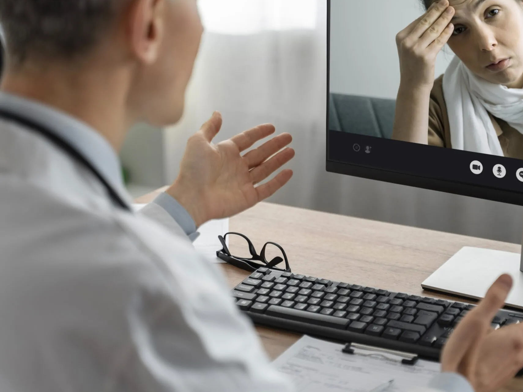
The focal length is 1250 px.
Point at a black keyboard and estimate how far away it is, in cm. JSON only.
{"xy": [360, 314], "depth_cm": 164.7}
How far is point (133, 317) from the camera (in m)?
1.16
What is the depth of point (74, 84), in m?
1.27
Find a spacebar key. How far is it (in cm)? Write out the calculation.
Position in the image: (306, 317)
Opposite edges: (264, 311), (347, 324)
Size in pixels = sqrt((347 - 264)**2 + (324 - 311)**2) = 84 px
Actual size ~ 11.2 cm
Distance from the camera = focal length * actual size / size in pixels = 1250 * 11.2 / 84 = 166.7 cm
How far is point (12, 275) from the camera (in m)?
1.17
